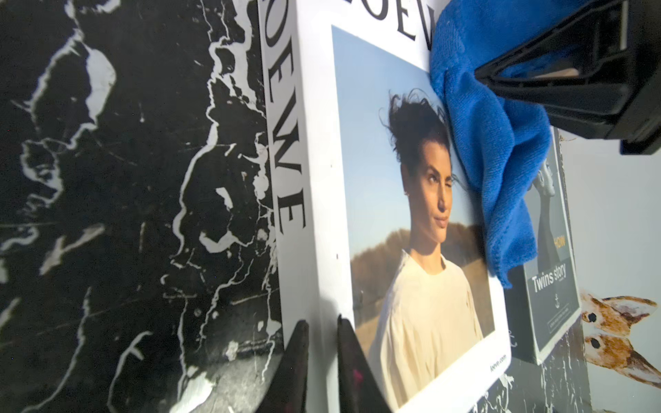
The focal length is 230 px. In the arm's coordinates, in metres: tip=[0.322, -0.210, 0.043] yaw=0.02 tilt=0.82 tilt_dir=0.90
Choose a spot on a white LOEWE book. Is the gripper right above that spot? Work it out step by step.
White LOEWE book: at (379, 221)
Going straight down, the gripper lands at: (325, 332)
Error right in the image ≈ 0.034 m
Error up in the image ≈ 0.044 m
Image right, in the arm's axes = (cos(yaw), sin(yaw)) = (cos(0.02), sin(0.02)) = (1.000, 0.020)
Image up, in the arm's axes = (-sin(yaw), cos(yaw)) = (-0.020, 1.000)
Move = error right × image right + error up × image up = 0.034 × (1.000, 0.020) + 0.044 × (-0.020, 1.000) = (0.033, 0.045) m
Goal = tip + move = (0.322, -0.210) + (0.033, 0.045) = (0.355, -0.165) m
Length of the move = √(0.033² + 0.045²) = 0.056 m
Lined up (within 0.02 m)? 0.056 ≥ 0.02, so no
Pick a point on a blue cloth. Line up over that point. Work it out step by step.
Blue cloth: at (501, 131)
Going straight down, the gripper lands at: (325, 332)
Error right in the image ≈ 0.125 m
Error up in the image ≈ 0.103 m
Image right, in the arm's axes = (cos(yaw), sin(yaw)) = (cos(0.02), sin(0.02)) = (1.000, 0.020)
Image up, in the arm's axes = (-sin(yaw), cos(yaw)) = (-0.020, 1.000)
Move = error right × image right + error up × image up = 0.125 × (1.000, 0.020) + 0.103 × (-0.020, 1.000) = (0.123, 0.105) m
Goal = tip + move = (0.322, -0.210) + (0.123, 0.105) = (0.445, -0.105) m
Length of the move = √(0.123² + 0.105²) = 0.162 m
Lined up to begin with (within 0.02 m)? 0.162 ≥ 0.02, so no
